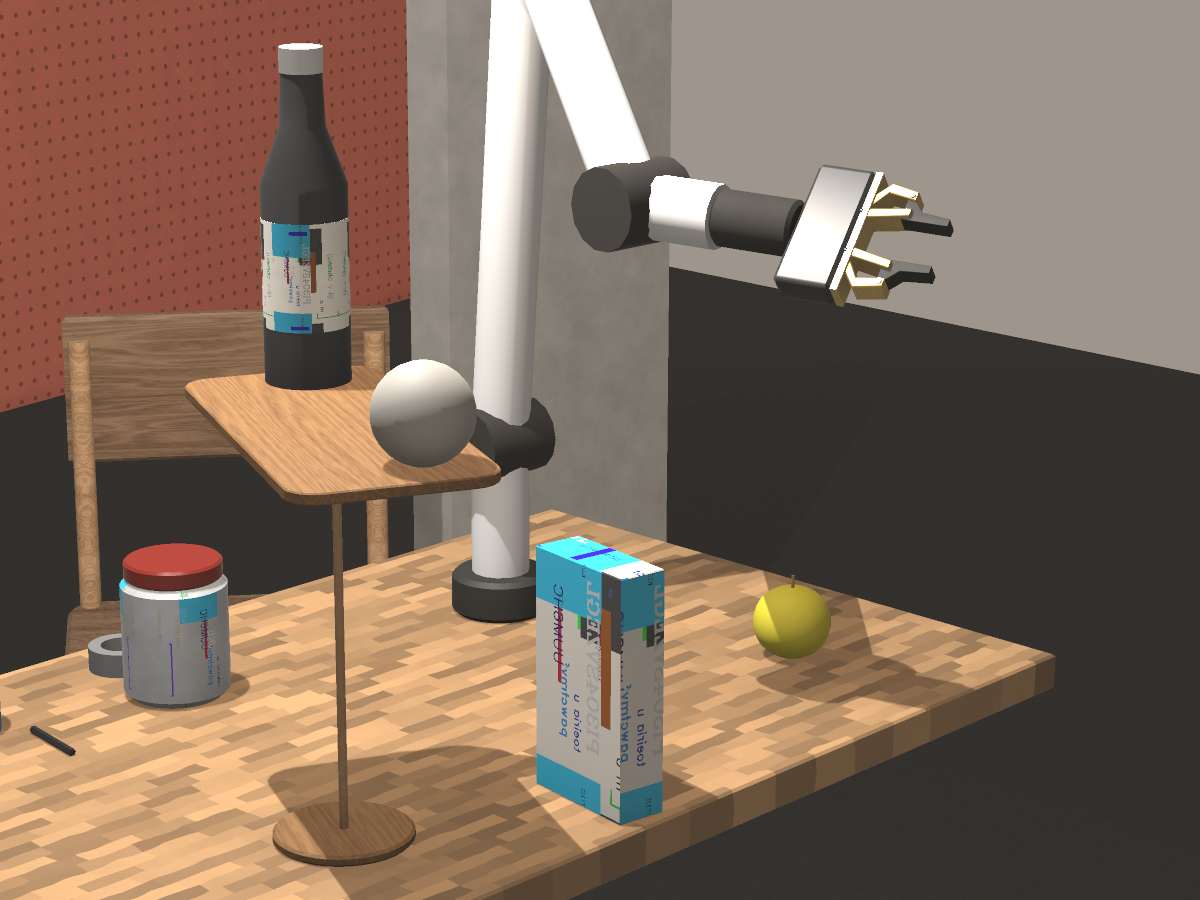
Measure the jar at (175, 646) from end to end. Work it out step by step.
Physical size ≈ 12.8 cm
Edge pixels: (171, 544), (178, 708)
Apparent size = √((178 − 171)² + (708 − 544)²) = 164 px
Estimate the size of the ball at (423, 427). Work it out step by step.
Physical size ≈ 6.6 cm
Edge pixels: (423, 360), (423, 467)
Apparent size = 467 − 360 = 107 px
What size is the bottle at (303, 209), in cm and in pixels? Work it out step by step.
Physical size ≈ 23.5 cm
Edge pixels: (299, 43), (308, 389)
Apparent size = √((308 − 299)² + (389 − 43)²) = 346 px
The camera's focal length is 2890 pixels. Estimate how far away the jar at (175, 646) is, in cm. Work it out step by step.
Depth = focal length × physical size ÷ apparent size = 2890 × 12.8 ÷ 164 = 225.6 cm
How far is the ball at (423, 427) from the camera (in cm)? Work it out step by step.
Depth = focal length × physical size ÷ apparent size = 2890 × 6.6 ÷ 107 = 178.3 cm
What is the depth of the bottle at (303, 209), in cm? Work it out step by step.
Depth = focal length × physical size ÷ apparent size = 2890 × 23.5 ÷ 346 = 196.3 cm
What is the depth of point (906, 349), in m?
7.090
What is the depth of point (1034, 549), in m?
5.562
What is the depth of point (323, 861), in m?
1.929
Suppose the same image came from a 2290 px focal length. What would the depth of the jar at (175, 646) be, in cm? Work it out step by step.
Depth = focal length × physical size ÷ apparent size = 2290 × 12.8 ÷ 164 = 178.7 cm
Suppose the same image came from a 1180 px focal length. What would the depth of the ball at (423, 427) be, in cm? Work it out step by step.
Depth = focal length × physical size ÷ apparent size = 1180 × 6.6 ÷ 107 = 72.8 cm
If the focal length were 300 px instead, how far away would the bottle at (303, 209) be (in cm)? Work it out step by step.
Depth = focal length × physical size ÷ apparent size = 300 × 23.5 ÷ 346 = 20.4 cm
